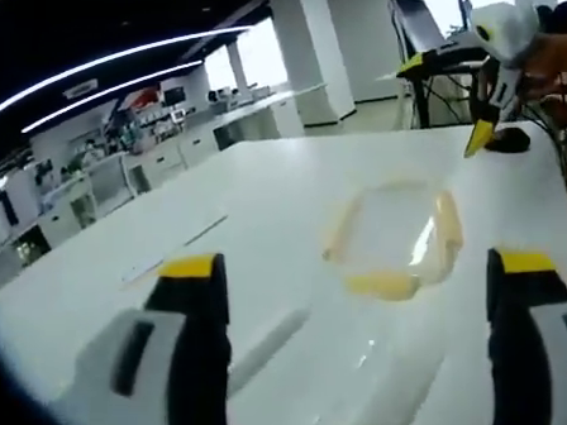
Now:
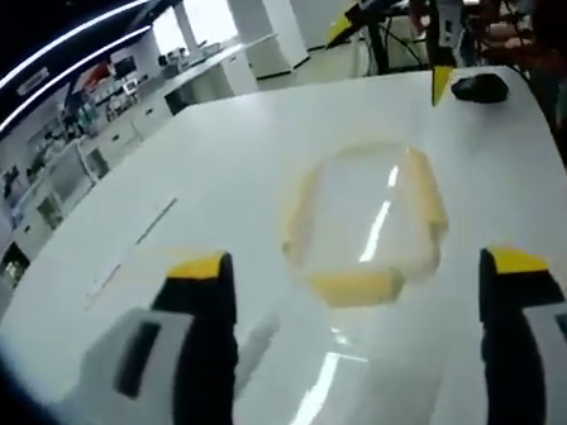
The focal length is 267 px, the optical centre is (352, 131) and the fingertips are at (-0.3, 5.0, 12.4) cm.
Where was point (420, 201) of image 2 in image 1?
[443, 226]
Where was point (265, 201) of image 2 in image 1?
[311, 221]
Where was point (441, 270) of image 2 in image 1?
[453, 276]
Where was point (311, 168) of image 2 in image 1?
[353, 197]
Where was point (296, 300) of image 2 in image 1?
[332, 293]
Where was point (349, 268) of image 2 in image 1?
[377, 271]
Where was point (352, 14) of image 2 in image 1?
[408, 72]
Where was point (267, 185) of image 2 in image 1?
[314, 209]
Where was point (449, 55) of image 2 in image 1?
[496, 114]
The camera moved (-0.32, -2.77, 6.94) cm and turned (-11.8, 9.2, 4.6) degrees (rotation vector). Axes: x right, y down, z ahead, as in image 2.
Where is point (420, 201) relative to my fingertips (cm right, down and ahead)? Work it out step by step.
In image 1: (443, 226)
Lens distortion: too large to triangulate
Depth by eye ~ 26.6 cm
Right of the camera ~ 7.1 cm
Down from the camera ~ 7.3 cm
From the fingertips = (right, down, depth) - fingertips = (7.1, 7.3, 26.6) - (-0.3, 5.0, 12.4) = (7.4, 2.3, 14.2) cm
Is that point where the fingertips would close? no
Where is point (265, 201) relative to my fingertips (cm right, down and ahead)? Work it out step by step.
In image 1: (311, 221)
Lens distortion: small
Corrected for the turn = (311, 221) rotated by (11.8, -9.2, -4.6) degrees = (274, 170)
Shift in y = 170 - 201 = -31 px
Pixels from centre = 170 - 131 = 39 px
Depth = (focal length * move down - pixels from centre * move ahead) / shift = (267 * (-2.77) - 39 * 6.94) / (-31) = (-739.59 - 270.66) / (-31) = -1010.25 / (-31) = 32.6 cm
Right of the camera ~ -11.4 cm
Down from the camera ~ 9.1 cm
From the fingertips = (right, down, depth) - fingertips = (-11.4, 9.1, 32.6) - (-0.3, 5.0, 12.4) = (-11.1, 4.1, 20.2) cm
Is that point where the fingertips would close? no
